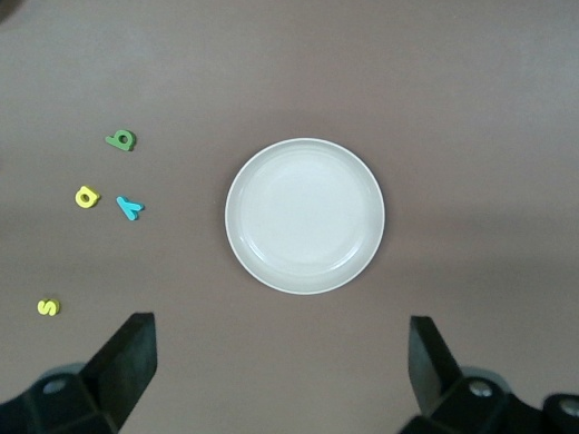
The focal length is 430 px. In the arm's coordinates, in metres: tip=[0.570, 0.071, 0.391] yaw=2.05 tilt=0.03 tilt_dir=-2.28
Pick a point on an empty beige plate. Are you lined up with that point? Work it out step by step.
Empty beige plate: at (305, 216)
Where the gripper would land: (307, 189)
Gap right in the picture ~ -0.002 m
Gap up in the picture ~ -0.035 m
Picture right, in the arm's axes = (cos(yaw), sin(yaw)) = (cos(2.05), sin(2.05)) = (-0.461, 0.887)
Picture up, in the arm's axes = (-sin(yaw), cos(yaw)) = (-0.887, -0.461)
Move = gap right * picture right + gap up * picture up = -0.002 * (-0.461, 0.887) + (-0.035) * (-0.887, -0.461) = (0.032, 0.014) m
New position = tip + move = (0.570, 0.071) + (0.032, 0.014) = (0.602, 0.085) m
Distance to move = sqrt(0.032**2 + 0.014**2) = 0.035 m
Lined up (within 0.02 m)? 0.035 >= 0.02, so no
